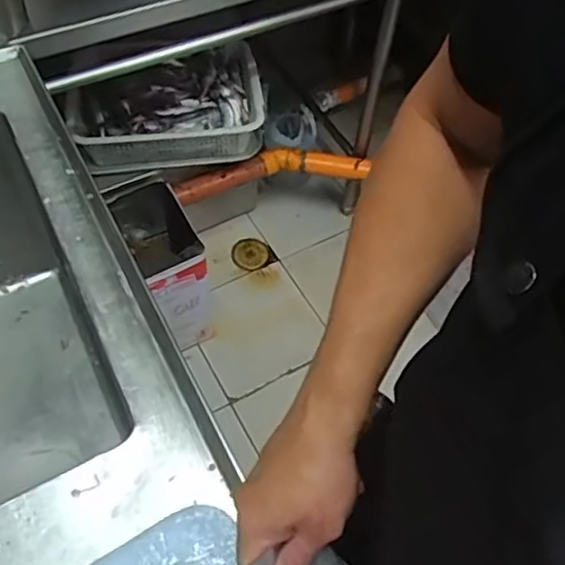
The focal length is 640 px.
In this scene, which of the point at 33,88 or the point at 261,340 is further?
the point at 261,340

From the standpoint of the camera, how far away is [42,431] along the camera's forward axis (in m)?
0.965

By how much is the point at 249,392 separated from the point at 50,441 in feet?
1.987

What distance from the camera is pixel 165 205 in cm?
140.2

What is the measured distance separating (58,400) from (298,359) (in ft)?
2.151

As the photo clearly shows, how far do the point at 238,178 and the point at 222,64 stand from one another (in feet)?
0.908

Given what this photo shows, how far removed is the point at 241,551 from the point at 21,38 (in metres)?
0.786

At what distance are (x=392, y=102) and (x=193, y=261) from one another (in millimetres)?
989

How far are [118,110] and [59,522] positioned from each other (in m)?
1.080

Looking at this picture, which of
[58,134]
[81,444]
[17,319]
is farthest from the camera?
[17,319]

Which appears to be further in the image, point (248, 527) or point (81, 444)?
point (81, 444)

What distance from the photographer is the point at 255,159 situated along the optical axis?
153.9 centimetres

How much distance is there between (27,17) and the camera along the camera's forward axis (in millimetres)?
931

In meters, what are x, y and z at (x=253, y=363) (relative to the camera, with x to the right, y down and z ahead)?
(-0.067, 0.186, 1.523)

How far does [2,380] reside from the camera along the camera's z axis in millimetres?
1013

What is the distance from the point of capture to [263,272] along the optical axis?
1680mm

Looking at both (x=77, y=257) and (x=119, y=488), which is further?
(x=77, y=257)

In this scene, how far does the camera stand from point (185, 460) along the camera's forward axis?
593mm

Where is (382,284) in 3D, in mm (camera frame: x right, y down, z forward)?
(74, 0, 472)

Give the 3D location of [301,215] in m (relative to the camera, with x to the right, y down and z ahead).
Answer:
(0.054, -0.192, 1.795)

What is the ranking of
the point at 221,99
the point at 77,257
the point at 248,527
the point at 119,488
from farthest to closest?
the point at 221,99, the point at 77,257, the point at 119,488, the point at 248,527

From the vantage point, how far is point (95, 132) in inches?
56.85

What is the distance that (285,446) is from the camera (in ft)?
1.564
